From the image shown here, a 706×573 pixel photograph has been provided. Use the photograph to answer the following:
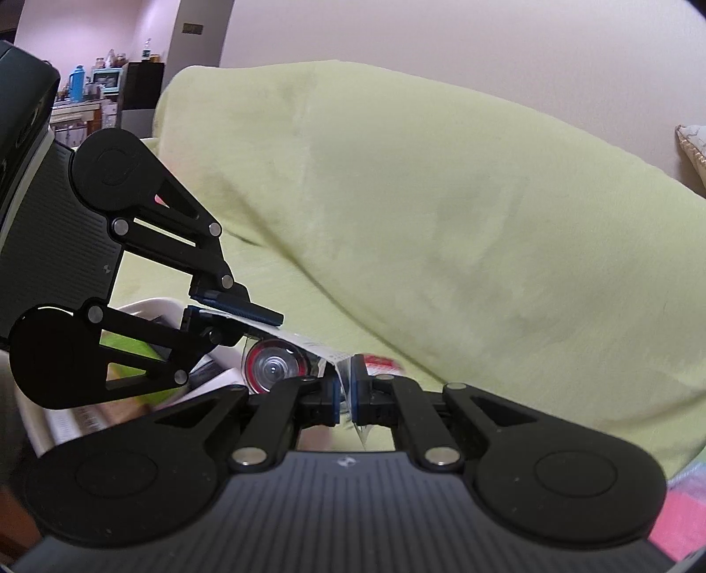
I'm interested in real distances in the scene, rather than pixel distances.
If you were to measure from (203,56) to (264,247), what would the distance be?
84.00 inches

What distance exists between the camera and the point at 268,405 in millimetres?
81

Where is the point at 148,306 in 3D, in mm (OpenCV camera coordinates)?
(-232, 28, 340)

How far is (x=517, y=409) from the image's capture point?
0.071 meters

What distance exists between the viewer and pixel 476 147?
38.7 cm

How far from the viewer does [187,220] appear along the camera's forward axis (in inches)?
6.17

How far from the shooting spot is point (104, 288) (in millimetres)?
122

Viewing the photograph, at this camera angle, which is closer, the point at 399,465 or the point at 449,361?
the point at 399,465

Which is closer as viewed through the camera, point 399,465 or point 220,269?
point 399,465

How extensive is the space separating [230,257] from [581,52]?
35.09 inches

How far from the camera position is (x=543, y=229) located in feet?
1.118

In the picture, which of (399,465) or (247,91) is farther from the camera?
(247,91)

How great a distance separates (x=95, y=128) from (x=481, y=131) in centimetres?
284.9

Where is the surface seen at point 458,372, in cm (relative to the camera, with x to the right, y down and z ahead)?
(16.7, 13.4, 45.7)

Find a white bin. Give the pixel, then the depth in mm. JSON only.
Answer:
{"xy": [150, 309], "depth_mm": 341}

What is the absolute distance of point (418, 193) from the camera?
445 millimetres

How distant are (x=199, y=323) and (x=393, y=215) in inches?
14.52

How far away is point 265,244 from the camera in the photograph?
773 mm
